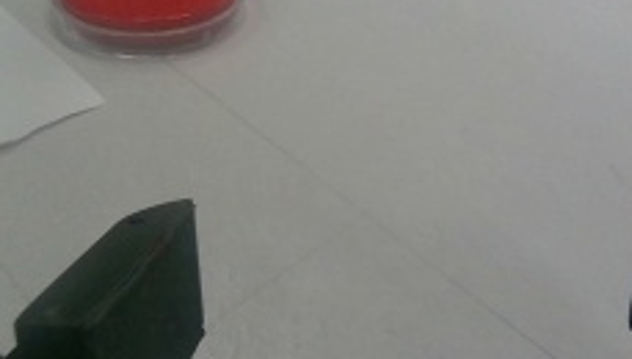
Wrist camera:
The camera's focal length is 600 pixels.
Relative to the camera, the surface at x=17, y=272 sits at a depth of 17.1 centimetres.
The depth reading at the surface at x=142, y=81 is 23.7 centimetres.
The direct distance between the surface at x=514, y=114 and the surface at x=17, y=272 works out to 18.0 centimetres.
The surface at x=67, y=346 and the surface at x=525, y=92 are 21.9 centimetres apart.
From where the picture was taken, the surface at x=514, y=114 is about 23.3 centimetres away.
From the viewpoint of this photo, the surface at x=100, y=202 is 19.1 centimetres away.
